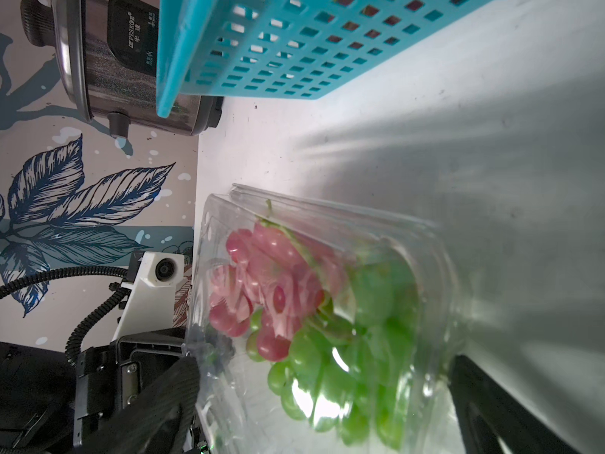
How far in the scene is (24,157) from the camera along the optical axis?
0.509 m

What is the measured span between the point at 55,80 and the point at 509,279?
0.743m

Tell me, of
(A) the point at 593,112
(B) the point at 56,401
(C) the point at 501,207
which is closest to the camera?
(A) the point at 593,112

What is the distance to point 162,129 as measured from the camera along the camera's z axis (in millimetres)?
438

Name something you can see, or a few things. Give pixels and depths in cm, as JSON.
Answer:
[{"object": "round stainless-steel rice cooker", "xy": [80, 75], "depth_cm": 32.4}]

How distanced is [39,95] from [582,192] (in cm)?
75.1

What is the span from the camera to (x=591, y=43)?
7.2cm

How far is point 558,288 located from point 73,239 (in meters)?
0.726

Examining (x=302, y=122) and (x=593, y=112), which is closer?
(x=593, y=112)

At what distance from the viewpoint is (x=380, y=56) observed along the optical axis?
0.433 feet

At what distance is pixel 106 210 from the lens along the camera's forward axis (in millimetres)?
577

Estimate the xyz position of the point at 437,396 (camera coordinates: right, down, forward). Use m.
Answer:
(0.060, 0.070, 0.108)

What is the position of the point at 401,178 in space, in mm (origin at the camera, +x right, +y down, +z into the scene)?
(53, -24, 131)

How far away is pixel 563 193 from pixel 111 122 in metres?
0.490

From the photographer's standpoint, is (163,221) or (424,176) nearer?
(424,176)

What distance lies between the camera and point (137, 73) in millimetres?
347

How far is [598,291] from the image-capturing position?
0.072 m

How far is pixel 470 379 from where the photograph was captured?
0.079 meters
